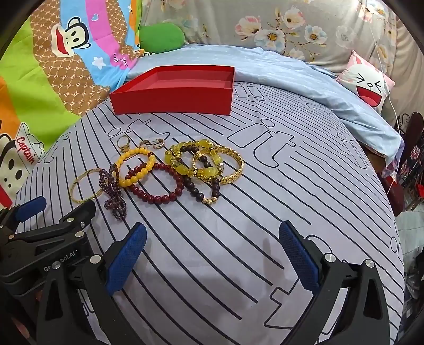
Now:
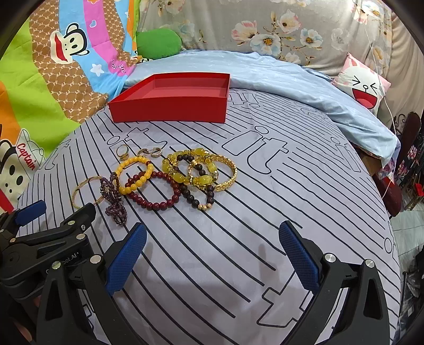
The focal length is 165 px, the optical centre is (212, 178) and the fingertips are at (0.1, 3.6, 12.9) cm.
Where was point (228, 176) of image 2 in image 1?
[234, 169]
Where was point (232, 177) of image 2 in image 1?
[238, 170]
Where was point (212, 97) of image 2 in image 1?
[217, 88]
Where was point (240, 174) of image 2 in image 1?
[246, 167]
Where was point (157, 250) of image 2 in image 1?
[159, 248]
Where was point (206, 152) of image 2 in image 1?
[210, 144]
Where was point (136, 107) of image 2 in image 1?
[138, 98]
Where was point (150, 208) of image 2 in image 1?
[151, 202]
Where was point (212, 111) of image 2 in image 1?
[216, 103]
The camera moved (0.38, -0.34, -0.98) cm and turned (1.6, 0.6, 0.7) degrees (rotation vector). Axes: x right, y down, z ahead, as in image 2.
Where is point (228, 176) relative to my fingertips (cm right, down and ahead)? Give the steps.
Same point in image 1: (234, 169)
Lens distortion: small
Corrected for the turn = (234, 169) rotated by (-1.6, -0.6, -0.7) degrees = (232, 173)
Shift in x = 232 − 228 = 4 px, too small to triangulate
Depth by eye ≈ 20.0 cm
Right of the camera = (x − centre x) × depth ÷ focal length = (228 − 212) × 20.0 ÷ 165 = 1.9 cm
Down from the camera = (y − centre y) × depth ÷ focal length = (176 − 178) × 20.0 ÷ 165 = -0.2 cm
Offset = (right, down, depth) − fingertips = (1.9, -0.2, 20.0) − (0.1, 3.6, 12.9) = (1.8, -3.8, 7.1) cm
Would closing now pinch that exact spot? no
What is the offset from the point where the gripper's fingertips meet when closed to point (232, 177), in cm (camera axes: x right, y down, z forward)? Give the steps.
Same point in image 1: (238, 170)
Lens distortion: small
Corrected for the turn = (238, 170) rotated by (-1.6, -0.6, -0.7) degrees = (236, 174)
Shift in x = 236 − 232 = 4 px, too small to triangulate
Depth by eye ≈ 18.8 cm
Right of the camera = (x − centre x) × depth ÷ focal length = (232 − 212) × 18.8 ÷ 165 = 2.3 cm
Down from the camera = (y − centre y) × depth ÷ focal length = (177 − 178) × 18.8 ÷ 165 = -0.1 cm
Offset = (right, down, depth) − fingertips = (2.3, -0.1, 18.8) − (0.1, 3.6, 12.9) = (2.2, -3.7, 5.9) cm
Would closing now pinch that exact spot? no
